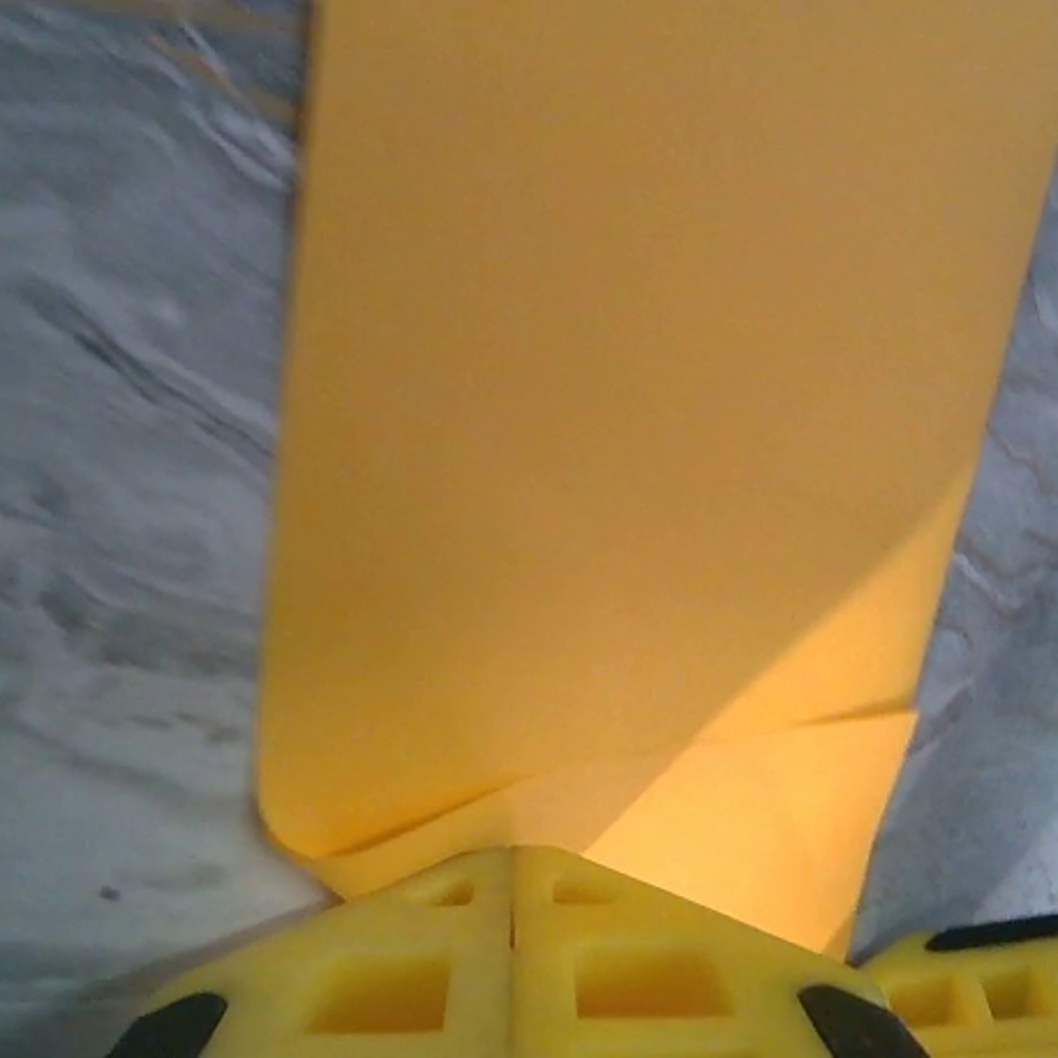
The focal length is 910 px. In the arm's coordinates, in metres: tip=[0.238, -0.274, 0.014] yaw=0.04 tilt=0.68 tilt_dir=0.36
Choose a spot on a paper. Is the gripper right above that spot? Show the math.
Paper: at (666, 416)
Spot straight below the gripper: (496, 890)
Error right in the image ≈ 0.019 m
Error up in the image ≈ 0.048 m
Image right, in the arm's axes = (cos(yaw), sin(yaw)) = (cos(0.04), sin(0.04)) = (0.999, 0.040)
Image up, in the arm's axes = (-sin(yaw), cos(yaw)) = (-0.040, 0.999)
Move = error right × image right + error up × image up = 0.019 × (0.999, 0.040) + 0.048 × (-0.040, 0.999) = (0.017, 0.049) m
New position = tip + move = (0.238, -0.274) + (0.017, 0.049) = (0.255, -0.225) m
Length of the move = √(0.017² + 0.049²) = 0.052 m
Lined up (within 0.02 m)? 0.052 ≥ 0.02, so no
